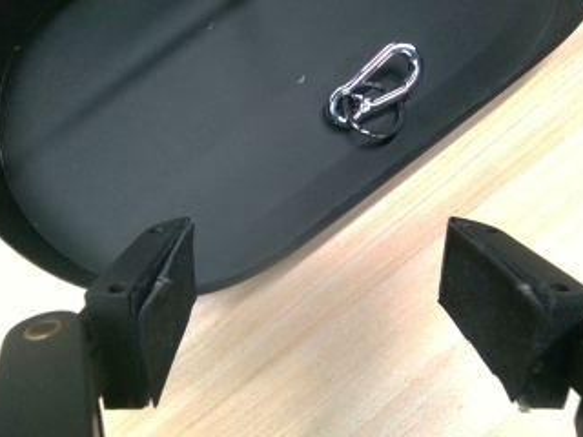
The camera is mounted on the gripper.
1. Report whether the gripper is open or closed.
It is open.
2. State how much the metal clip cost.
Can't tell from the photo.
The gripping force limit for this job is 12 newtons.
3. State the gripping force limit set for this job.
The gripping force limit is 12 newtons.
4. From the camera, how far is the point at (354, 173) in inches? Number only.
7.2
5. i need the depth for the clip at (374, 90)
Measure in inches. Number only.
7.3
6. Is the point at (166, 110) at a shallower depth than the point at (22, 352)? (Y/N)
N
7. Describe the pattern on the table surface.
The table has a light wood-grain pattern of fine streaks.
